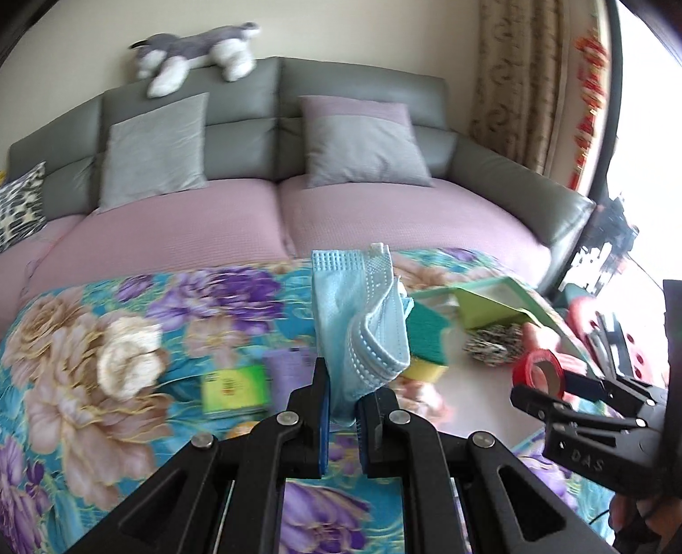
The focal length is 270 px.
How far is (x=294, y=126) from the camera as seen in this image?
88.5cm

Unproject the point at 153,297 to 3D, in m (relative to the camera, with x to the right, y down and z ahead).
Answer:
(-0.284, 0.026, 0.344)

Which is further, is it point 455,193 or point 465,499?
point 455,193

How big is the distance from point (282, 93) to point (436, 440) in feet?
3.783

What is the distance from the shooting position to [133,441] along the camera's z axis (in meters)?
0.177

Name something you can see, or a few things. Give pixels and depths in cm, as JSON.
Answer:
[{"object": "crumpled pale-blue pleated face mask", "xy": [357, 319], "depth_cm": 10.1}]

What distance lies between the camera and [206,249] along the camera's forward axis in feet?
1.542

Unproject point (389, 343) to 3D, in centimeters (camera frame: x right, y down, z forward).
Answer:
(1.8, 2.4, 9.6)

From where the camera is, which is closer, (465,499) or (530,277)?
(465,499)

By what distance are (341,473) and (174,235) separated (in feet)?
1.739

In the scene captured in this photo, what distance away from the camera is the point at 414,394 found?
236 mm

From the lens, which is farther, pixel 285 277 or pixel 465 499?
pixel 285 277

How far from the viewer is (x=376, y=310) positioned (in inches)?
4.11

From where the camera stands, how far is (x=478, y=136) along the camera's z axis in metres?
1.342

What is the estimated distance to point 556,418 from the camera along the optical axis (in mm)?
110

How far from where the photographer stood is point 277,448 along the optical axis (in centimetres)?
6.1

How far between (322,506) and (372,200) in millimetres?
656

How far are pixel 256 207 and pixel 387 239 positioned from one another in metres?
0.333
